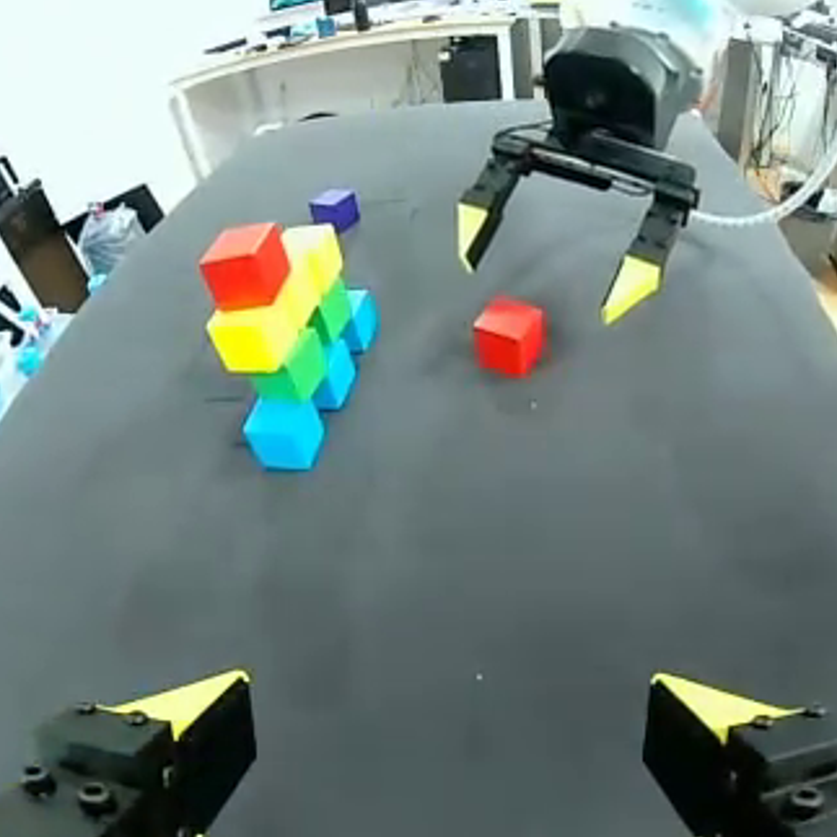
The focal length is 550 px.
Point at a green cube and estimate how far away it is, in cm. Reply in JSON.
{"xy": [299, 379], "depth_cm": 26.9}
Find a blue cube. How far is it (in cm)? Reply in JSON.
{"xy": [281, 431], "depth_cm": 27.1}
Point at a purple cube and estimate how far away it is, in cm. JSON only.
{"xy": [338, 206], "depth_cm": 42.9}
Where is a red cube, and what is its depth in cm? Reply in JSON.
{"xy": [511, 327], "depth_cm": 29.7}
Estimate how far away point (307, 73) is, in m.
2.560
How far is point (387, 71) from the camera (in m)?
2.518
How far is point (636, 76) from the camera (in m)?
0.216
